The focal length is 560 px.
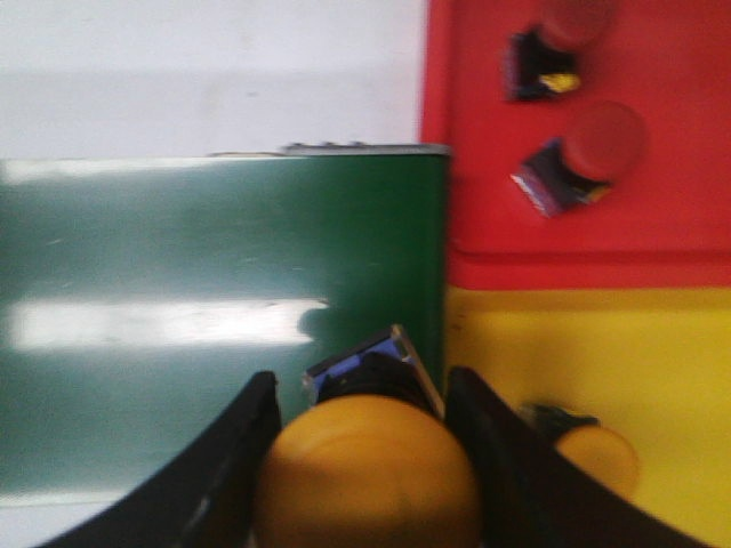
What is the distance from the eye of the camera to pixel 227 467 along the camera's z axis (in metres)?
0.078

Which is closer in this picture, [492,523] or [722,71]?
[492,523]

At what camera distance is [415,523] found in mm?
80

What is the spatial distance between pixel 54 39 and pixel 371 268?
0.244 m

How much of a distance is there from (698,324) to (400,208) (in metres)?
0.197

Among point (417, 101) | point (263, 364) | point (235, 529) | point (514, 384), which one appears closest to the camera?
point (235, 529)

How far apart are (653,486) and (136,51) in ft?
1.271

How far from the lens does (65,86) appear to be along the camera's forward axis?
1.091ft

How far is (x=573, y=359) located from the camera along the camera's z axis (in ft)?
1.052

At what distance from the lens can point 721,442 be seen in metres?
0.319

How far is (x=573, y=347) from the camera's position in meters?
0.321

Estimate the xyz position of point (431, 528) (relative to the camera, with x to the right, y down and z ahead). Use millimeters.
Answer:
(10, 38, 80)

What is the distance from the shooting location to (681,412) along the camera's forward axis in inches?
12.59

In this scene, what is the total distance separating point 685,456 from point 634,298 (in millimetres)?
92

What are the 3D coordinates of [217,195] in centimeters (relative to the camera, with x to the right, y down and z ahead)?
(-6.6, -3.0, 25.8)

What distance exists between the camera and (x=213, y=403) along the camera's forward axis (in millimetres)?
248

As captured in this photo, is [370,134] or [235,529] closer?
[235,529]

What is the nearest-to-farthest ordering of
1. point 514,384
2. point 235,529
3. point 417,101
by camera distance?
1. point 235,529
2. point 514,384
3. point 417,101

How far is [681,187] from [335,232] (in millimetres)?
217

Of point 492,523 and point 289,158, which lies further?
point 289,158

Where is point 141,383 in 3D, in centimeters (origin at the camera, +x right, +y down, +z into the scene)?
(-9.7, 5.4, 24.8)

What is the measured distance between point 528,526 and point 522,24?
1.113 ft

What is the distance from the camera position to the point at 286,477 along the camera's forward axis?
0.084m
